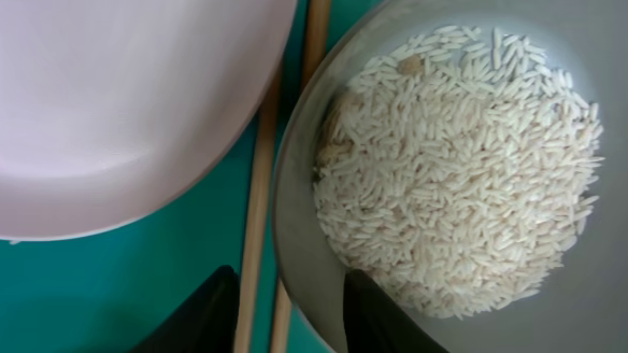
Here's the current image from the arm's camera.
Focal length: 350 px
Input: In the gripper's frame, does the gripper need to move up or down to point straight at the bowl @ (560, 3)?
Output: Up.
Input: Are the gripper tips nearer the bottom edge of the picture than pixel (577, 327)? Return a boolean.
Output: False.
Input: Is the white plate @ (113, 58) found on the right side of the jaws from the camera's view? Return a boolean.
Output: False
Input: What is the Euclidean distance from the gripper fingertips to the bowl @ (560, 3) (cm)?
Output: About 10.9 cm.
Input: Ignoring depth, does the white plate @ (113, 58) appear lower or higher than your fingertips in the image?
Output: Higher.
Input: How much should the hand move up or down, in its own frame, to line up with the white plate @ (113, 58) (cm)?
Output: 5.2 cm up.
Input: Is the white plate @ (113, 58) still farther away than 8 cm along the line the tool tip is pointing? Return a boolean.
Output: False
